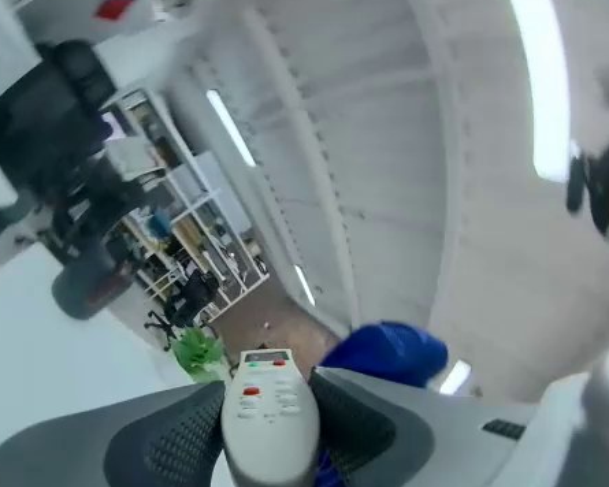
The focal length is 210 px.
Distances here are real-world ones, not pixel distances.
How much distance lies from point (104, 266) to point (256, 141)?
341.5 cm

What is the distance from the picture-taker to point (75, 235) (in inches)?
34.61

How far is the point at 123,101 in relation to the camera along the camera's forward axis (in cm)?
187.5

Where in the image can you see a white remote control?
[267,420]

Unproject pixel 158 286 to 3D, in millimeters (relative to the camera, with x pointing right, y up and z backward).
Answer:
(-2287, -639, -2695)

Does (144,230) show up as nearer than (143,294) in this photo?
Yes

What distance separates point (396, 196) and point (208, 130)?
317.0 centimetres

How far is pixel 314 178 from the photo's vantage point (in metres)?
2.568

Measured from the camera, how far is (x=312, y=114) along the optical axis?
2.190 metres

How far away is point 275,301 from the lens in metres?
5.887

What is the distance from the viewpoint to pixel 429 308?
2.601 m

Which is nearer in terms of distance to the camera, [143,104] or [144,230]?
[144,230]

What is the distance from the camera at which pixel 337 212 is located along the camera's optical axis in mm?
2892

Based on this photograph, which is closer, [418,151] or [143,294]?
[418,151]

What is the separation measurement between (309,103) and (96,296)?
2.515 m

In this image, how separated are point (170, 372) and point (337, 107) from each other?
94.91 inches

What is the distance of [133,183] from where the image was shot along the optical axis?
109.1 centimetres

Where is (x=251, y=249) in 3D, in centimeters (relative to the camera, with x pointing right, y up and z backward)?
(-98.5, -10.3, -376.0)
